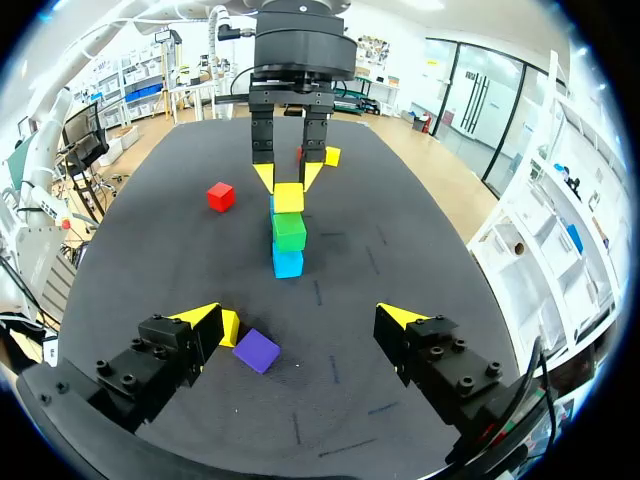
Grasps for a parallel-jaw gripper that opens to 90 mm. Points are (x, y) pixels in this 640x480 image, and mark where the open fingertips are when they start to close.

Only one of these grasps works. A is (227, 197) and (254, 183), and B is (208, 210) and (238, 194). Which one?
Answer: B

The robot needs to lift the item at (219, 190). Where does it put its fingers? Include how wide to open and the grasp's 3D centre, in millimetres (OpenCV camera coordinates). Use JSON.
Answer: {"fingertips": [[197, 204], [247, 194]], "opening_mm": 83, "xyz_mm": [-132, -52, 309]}

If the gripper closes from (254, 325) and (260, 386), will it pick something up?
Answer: Yes

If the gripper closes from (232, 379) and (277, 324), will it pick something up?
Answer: Yes

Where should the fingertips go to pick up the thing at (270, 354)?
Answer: [[240, 389], [276, 320]]

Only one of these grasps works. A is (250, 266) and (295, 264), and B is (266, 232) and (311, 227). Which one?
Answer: B

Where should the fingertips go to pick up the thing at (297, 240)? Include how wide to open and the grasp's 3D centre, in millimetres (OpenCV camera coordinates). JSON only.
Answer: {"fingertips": [[257, 213], [316, 217]], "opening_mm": 65, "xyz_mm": [-21, -19, 230]}

